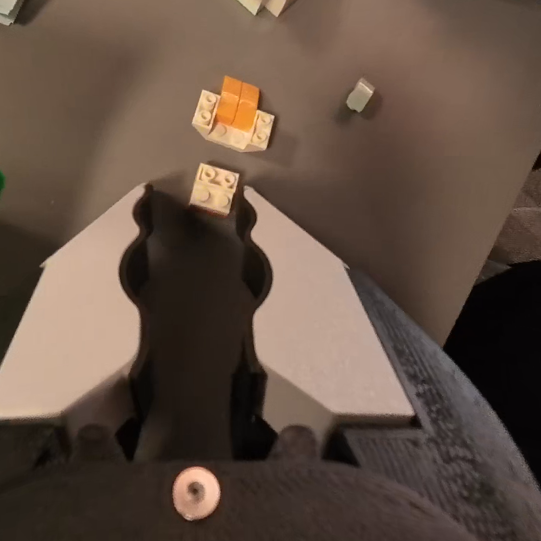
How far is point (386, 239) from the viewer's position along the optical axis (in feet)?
0.604

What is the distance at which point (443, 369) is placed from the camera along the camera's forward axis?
80 millimetres

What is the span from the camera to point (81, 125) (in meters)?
0.139

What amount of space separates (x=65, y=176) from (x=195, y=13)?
9.8 centimetres

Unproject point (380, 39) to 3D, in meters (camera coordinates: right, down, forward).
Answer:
(0.054, -0.119, 0.198)

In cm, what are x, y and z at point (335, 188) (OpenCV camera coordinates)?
(2.7, -3.8, 17.8)

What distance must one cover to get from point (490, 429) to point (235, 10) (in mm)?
184

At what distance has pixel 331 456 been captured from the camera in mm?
72

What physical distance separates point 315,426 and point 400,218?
5.45 inches

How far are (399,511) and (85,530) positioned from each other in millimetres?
39

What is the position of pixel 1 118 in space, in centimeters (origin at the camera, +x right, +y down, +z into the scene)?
(-10.4, -5.9, 12.8)

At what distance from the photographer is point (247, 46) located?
0.559ft

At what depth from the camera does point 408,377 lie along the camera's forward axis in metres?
0.077

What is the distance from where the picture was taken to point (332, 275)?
0.097 metres

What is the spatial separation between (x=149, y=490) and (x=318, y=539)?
0.070 feet

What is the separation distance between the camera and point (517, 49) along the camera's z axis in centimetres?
23.1

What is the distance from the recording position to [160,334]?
14.3 cm
